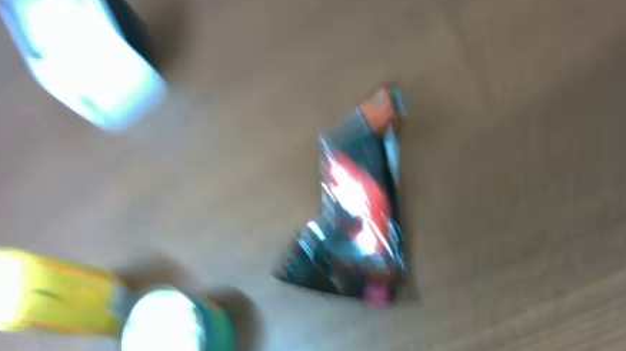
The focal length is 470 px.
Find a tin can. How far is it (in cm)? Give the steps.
Pixel: (27, 291)
Opposite edges: (33, 332), (52, 259)
Size in the image = √((52 - 33)² + (332 - 259)²) = 75 px
True size ≈ 5.4 cm
Distance = focal length × true size / size in the image = 470 × 5.4 / 75 = 33.8 cm
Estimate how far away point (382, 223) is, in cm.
29.4
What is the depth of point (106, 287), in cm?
36.9
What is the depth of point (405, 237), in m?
0.30
